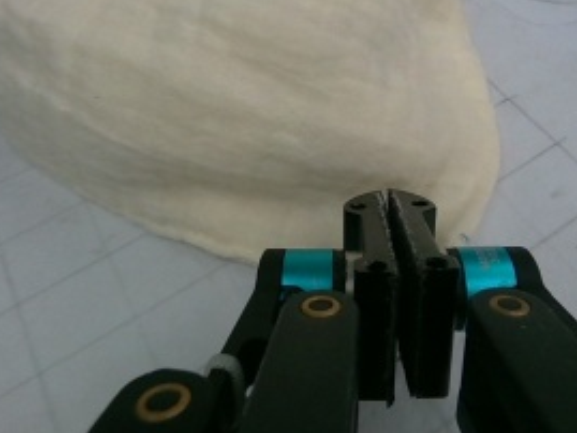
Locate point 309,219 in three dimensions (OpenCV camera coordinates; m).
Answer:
(0.005, 0.001, 0.107)

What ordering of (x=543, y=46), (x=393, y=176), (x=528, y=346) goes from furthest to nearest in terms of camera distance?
(x=543, y=46), (x=393, y=176), (x=528, y=346)

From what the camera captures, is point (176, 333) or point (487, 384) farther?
point (176, 333)

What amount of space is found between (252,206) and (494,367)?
66 mm

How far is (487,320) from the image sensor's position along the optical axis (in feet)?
0.204

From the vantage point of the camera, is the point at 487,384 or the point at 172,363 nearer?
the point at 487,384

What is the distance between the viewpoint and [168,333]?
0.369ft

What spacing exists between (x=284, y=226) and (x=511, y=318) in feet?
0.184

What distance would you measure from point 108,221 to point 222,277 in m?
0.036

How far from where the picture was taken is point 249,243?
0.105 metres

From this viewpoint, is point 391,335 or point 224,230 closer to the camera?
point 391,335

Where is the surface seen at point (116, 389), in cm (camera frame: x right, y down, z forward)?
(-3.8, 3.8, 10.8)

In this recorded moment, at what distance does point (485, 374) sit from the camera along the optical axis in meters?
0.061

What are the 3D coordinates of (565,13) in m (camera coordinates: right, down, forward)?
(0.091, -0.067, 0.144)

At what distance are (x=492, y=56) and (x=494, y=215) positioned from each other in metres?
0.060

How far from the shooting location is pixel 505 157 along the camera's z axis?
0.383ft

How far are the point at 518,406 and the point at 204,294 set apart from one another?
79 millimetres

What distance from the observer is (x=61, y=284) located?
4.81 inches

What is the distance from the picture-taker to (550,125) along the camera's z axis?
0.412 feet

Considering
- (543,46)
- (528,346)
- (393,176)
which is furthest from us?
(543,46)

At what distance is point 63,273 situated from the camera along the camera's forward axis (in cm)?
12.4

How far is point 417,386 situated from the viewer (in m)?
0.075

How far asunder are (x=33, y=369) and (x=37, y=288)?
20 mm
